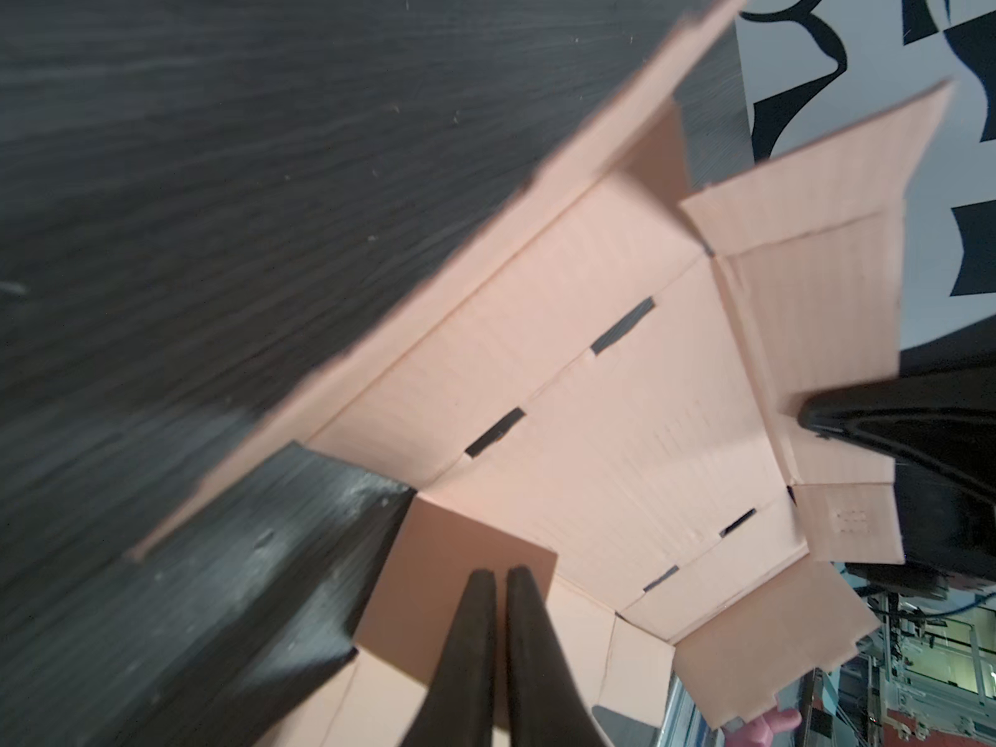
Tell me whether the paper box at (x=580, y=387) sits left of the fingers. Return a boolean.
False
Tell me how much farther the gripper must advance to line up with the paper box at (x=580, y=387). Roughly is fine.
Around 4cm forward.
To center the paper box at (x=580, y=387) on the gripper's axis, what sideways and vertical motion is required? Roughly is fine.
It's 2cm right and 3cm up.
